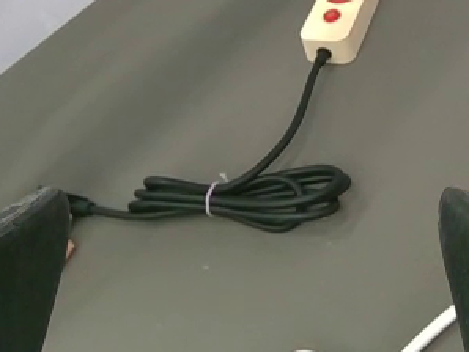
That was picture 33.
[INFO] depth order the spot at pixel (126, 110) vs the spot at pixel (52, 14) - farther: The spot at pixel (52, 14)
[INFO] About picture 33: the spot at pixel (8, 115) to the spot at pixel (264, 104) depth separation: 5 in
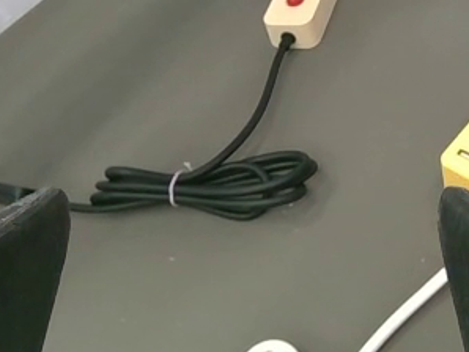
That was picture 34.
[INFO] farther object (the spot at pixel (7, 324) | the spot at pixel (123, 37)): The spot at pixel (123, 37)
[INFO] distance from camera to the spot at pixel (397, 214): 16 in
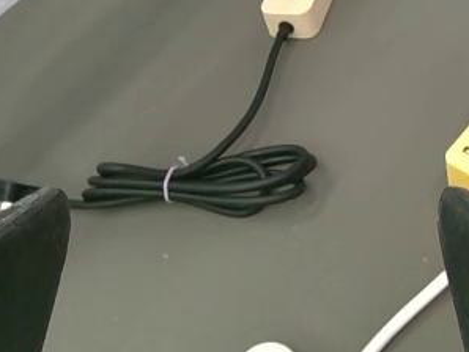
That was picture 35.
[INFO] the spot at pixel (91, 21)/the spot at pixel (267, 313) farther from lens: The spot at pixel (91, 21)
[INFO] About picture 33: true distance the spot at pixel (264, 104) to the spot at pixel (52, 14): 16 in
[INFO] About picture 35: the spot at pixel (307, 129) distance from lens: 18 in
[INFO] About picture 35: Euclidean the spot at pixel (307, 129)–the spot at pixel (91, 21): 11 in
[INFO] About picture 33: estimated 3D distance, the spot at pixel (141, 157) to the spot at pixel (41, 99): 7 in
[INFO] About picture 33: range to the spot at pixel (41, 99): 26 in
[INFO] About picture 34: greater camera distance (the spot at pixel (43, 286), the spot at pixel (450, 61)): The spot at pixel (450, 61)
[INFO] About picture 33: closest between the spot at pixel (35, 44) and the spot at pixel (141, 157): The spot at pixel (141, 157)
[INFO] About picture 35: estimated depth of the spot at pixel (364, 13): 20 in
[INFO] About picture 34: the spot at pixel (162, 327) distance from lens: 16 in
